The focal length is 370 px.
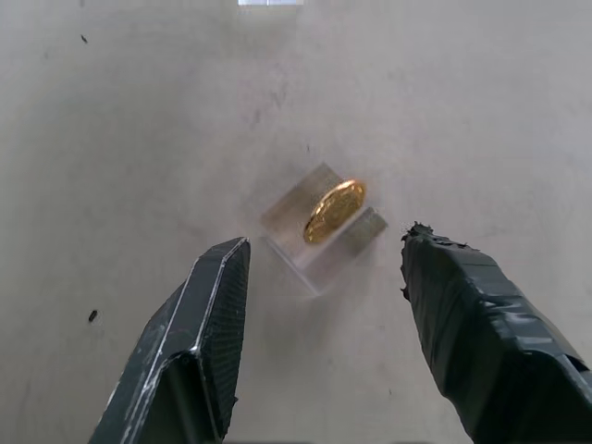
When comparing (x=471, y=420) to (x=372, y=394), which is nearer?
(x=471, y=420)

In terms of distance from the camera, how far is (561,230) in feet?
0.41

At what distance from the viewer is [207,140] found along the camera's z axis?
138 millimetres

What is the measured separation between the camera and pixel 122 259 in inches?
4.76

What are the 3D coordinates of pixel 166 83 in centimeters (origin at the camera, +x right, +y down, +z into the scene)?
(-4.9, -5.5, 14.7)

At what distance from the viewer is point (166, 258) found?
0.12m

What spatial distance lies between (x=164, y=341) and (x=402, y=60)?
14.2cm

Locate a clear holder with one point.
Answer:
[326, 262]

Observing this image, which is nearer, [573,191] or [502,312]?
[502,312]

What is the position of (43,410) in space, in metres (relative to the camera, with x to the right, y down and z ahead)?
(-0.070, 0.055, 0.103)

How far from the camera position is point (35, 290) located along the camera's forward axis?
0.12 m

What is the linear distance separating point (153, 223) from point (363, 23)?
0.12 meters

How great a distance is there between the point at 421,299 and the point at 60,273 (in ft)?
0.36

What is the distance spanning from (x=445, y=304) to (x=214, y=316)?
0.153ft

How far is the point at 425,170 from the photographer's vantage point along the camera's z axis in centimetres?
13.3

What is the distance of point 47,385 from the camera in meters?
0.11

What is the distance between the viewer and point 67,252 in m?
0.12

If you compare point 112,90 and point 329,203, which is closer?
point 329,203
